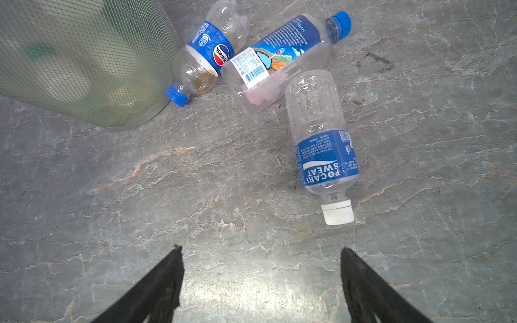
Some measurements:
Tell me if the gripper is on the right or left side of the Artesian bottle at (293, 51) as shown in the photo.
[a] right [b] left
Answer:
[b] left
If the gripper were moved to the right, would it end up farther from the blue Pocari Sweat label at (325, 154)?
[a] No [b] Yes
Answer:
[a] No
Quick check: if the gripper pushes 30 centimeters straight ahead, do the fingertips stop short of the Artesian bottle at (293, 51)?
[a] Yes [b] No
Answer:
[b] No
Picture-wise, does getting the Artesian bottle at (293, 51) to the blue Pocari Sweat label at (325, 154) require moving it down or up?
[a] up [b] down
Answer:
[b] down
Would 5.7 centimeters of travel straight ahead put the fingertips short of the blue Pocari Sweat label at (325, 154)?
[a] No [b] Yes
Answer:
[b] Yes
